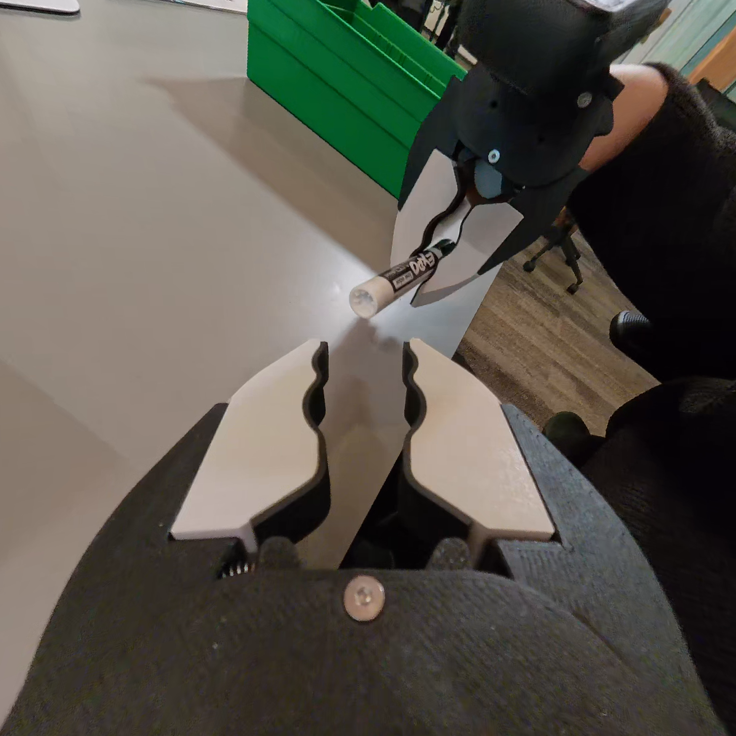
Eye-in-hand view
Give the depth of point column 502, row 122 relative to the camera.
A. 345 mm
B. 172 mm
B.
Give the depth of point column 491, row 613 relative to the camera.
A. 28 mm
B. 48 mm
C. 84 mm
B.
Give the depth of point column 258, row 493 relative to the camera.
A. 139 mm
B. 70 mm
B.
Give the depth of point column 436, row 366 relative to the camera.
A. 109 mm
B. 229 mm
A.
